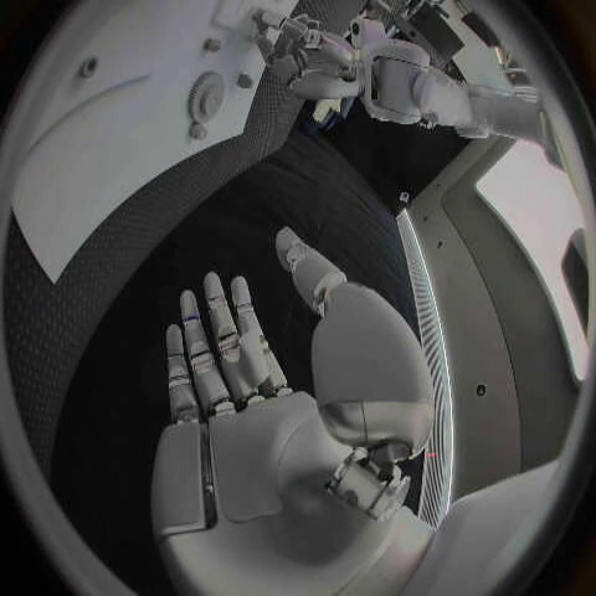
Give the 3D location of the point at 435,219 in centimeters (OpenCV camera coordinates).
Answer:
(207.0, -92.2, 180.4)

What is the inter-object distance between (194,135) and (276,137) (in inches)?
17.79

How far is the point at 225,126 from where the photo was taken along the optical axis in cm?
23.2

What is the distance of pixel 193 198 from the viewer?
0.942ft

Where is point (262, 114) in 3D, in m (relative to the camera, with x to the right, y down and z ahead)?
(-0.079, -0.377, 0.325)

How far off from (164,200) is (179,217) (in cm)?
7.4

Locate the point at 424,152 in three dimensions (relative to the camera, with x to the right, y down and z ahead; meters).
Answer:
(2.203, -1.971, 1.874)

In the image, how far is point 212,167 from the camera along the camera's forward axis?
29.0 cm

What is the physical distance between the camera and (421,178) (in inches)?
84.05

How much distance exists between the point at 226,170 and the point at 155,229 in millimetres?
223

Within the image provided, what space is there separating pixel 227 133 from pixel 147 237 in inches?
8.64

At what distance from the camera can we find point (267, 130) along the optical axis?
16.19 inches

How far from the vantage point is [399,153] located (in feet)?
6.604

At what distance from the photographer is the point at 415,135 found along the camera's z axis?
1.765 m

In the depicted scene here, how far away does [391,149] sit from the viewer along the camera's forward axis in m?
2.010

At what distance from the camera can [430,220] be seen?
189.3 centimetres
